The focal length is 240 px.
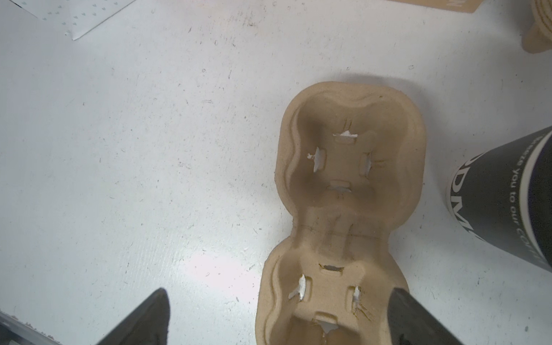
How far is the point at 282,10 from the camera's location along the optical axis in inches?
9.43

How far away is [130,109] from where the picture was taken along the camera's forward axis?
0.26 m

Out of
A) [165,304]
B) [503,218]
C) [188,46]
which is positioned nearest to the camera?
[165,304]

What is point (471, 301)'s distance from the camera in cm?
19.4

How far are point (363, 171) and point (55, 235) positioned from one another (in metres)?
0.34

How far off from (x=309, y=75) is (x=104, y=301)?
0.989 feet

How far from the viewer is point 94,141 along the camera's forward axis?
0.27 meters

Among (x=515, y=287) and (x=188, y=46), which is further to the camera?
(x=188, y=46)

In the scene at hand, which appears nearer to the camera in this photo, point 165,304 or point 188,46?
point 165,304

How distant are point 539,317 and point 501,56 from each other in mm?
192

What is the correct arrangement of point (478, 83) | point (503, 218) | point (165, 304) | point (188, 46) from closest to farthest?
point (165, 304)
point (503, 218)
point (478, 83)
point (188, 46)

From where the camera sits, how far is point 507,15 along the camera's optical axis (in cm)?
20.3

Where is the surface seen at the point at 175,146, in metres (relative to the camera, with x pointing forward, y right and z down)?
(0.250, -0.105, -0.025)

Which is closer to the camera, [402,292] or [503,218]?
[402,292]

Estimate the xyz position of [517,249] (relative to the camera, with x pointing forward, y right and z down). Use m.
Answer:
(0.131, 0.127, 0.037)

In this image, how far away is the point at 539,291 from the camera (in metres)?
0.19

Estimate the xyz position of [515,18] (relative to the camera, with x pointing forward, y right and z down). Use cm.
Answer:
(20.2, 19.8, -12.1)

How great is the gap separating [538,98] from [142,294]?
386mm

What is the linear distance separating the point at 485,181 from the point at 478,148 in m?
0.07

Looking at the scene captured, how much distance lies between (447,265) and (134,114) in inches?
12.81

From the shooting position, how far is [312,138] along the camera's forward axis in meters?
0.21

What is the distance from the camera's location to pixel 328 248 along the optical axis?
7.00 inches

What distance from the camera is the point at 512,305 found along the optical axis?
189 mm
